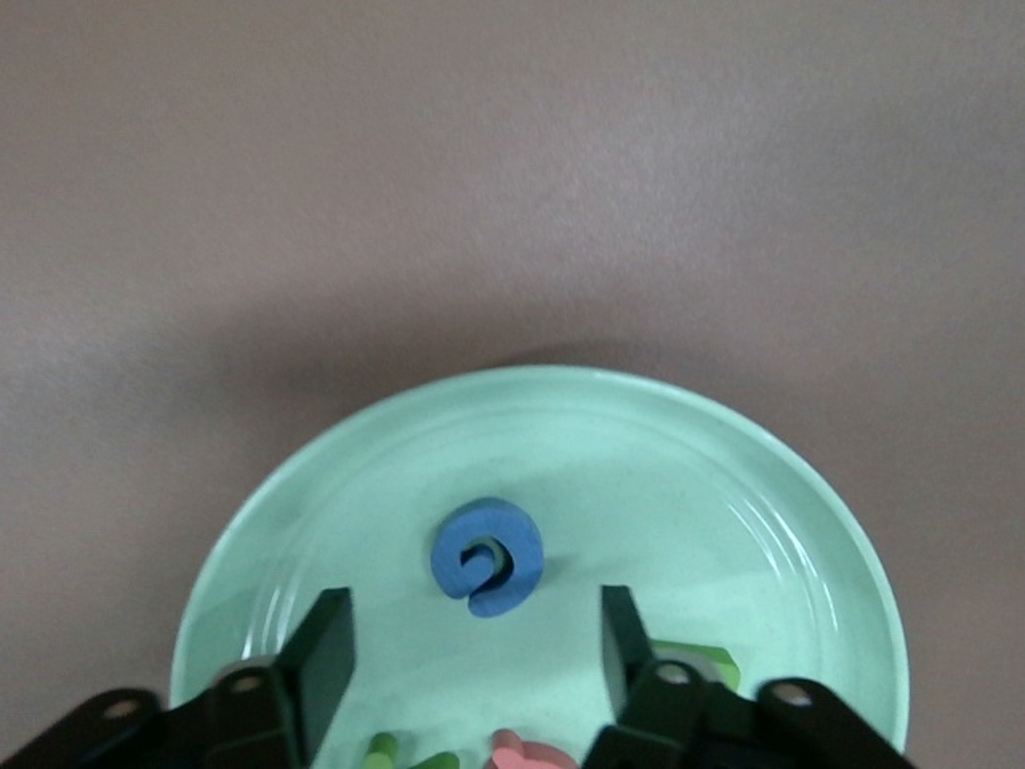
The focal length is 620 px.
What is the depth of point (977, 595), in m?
0.189
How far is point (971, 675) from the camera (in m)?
0.194
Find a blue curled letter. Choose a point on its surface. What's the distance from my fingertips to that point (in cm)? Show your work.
Where the fingertips would meet: pixel (475, 612), depth ~ 16.4 cm
Blue curled letter: pixel (486, 556), depth ~ 17.5 cm
Ahead = object depth - fingertip depth = 17.5 - 16.4 = 1.1 cm
Right of the fingertips ~ 0.2 cm
Down from the fingertips ~ -1.2 cm
Straight-line distance = sqrt(ahead**2 + right**2 + down**2) = sqrt(1.1**2 + 0.2**2 + (-1.2)**2) = 1.6 cm
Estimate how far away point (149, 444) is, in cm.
17.8
